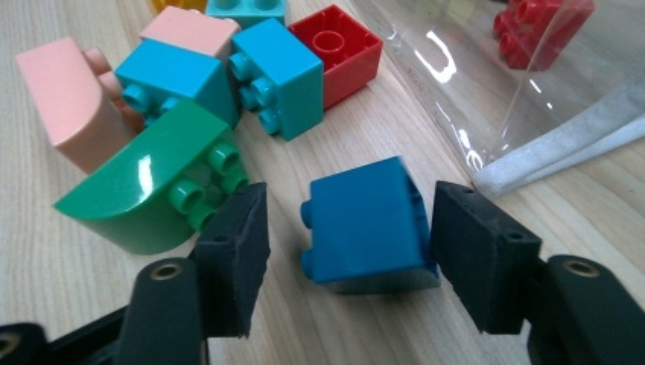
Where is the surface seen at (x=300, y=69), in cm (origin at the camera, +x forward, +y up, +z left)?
(11.2, 3.9, 0.7)

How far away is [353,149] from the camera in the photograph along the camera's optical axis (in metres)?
0.13

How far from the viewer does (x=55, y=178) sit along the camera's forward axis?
0.13 metres

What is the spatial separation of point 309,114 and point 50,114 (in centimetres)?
8.4

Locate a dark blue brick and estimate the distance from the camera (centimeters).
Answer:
(365, 224), 9.1 centimeters

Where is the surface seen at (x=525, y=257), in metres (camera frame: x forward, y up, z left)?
(0.060, -0.014, -0.037)

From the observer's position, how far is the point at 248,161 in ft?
0.43

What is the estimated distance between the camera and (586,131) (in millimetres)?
105

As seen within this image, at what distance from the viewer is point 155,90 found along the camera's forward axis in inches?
4.30

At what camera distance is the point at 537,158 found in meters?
0.11

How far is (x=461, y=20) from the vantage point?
0.17 meters

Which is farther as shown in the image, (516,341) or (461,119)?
(461,119)

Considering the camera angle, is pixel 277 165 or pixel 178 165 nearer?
pixel 178 165

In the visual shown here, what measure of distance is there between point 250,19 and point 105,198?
0.09m

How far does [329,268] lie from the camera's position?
9.0cm

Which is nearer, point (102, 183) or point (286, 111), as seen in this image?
point (102, 183)

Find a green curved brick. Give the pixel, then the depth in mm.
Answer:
(145, 195), 89 mm

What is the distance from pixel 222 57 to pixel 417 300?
0.11 metres
